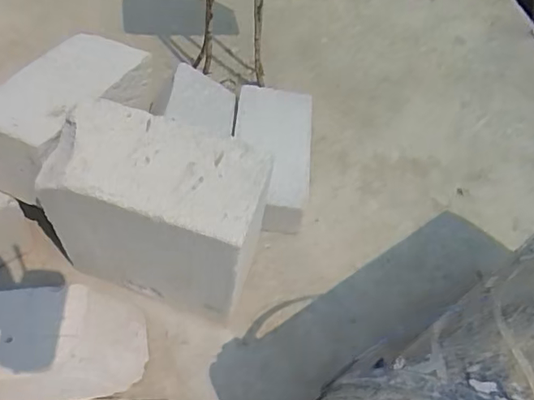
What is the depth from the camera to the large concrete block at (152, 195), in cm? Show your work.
Opposite edges: (38, 172), (257, 240)
True size parallel to the image plane ~ 24.1 cm
Apparent size = sqrt((257 - 38)**2 + (240 - 172)**2) = 229 px
Focal length ~ 520 px
Depth = focal length * true size / apparent size = 520 * 24.1 / 229 = 54.7 cm
